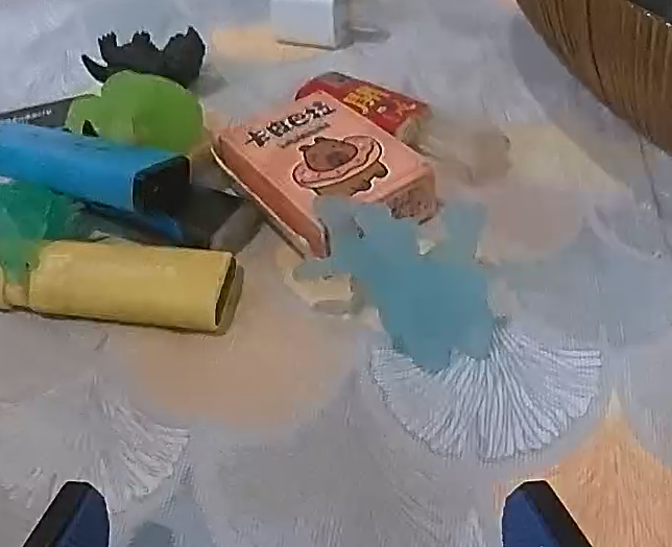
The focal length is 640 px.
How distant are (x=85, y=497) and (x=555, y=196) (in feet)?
0.527

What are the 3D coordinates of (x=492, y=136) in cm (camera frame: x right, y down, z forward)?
(5.4, -4.8, 21.7)

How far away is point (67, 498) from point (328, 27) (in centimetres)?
21.4

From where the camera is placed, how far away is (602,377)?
14.8cm

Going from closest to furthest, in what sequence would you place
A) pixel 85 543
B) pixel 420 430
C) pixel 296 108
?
pixel 85 543 → pixel 420 430 → pixel 296 108

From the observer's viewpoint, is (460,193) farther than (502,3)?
No

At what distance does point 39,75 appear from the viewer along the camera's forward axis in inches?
10.06

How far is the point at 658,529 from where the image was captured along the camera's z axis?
0.120 metres

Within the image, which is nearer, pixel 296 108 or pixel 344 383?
pixel 344 383

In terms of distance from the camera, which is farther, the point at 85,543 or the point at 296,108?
the point at 296,108

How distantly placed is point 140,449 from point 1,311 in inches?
2.62

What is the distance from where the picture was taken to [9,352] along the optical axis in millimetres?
159

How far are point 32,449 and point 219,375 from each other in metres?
0.050

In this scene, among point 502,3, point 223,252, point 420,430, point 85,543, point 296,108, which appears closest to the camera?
point 85,543

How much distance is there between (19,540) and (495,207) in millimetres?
159

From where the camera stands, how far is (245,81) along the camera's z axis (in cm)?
24.6

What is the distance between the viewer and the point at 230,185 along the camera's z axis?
0.186 meters

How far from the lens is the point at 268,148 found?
0.605ft

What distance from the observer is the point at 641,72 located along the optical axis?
0.155m

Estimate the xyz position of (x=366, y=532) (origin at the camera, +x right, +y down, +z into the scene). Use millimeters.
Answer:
(7, 53, 125)

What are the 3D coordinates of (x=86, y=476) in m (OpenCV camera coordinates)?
(-0.057, 0.046, 0.135)

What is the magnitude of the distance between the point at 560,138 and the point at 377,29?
101 mm

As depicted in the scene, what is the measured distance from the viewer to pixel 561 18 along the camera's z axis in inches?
6.75
